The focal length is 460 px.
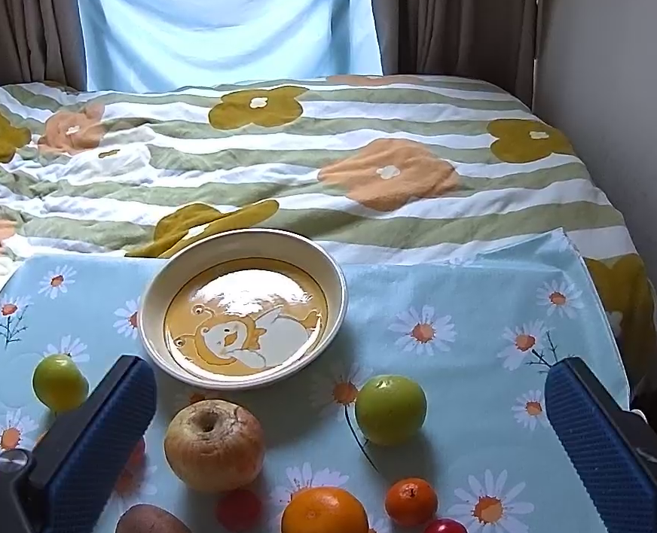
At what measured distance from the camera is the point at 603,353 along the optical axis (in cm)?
37.1

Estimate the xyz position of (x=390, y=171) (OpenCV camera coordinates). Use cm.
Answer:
(12.9, -19.8, 94.3)

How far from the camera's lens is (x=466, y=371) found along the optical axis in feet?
1.27

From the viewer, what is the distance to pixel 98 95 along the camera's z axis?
127.8 centimetres

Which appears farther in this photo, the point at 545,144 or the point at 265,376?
the point at 545,144

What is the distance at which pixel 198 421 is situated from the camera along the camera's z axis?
30.7 cm

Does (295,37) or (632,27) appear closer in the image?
(632,27)

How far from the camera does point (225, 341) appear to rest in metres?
0.42

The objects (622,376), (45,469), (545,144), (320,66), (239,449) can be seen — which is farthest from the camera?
(320,66)

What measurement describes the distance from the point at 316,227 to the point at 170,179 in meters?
0.40

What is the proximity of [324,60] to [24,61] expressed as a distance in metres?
1.13

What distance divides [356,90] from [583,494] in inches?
45.19

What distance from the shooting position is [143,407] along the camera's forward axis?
10.5 cm

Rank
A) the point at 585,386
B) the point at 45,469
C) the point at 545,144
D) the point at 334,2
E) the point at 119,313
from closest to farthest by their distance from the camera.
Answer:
the point at 45,469
the point at 585,386
the point at 119,313
the point at 545,144
the point at 334,2

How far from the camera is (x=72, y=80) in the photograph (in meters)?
1.46

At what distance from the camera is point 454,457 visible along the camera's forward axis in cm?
32.9

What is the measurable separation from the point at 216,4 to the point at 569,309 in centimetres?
151.0

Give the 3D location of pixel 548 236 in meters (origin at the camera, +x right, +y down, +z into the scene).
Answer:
(0.258, -0.032, 0.500)

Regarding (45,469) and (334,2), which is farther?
(334,2)

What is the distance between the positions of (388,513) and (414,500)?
0.02 meters

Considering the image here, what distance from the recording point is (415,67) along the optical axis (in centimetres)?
148.2

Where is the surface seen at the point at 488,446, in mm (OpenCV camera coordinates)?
(125, 145, 333)

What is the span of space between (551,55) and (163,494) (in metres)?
1.47
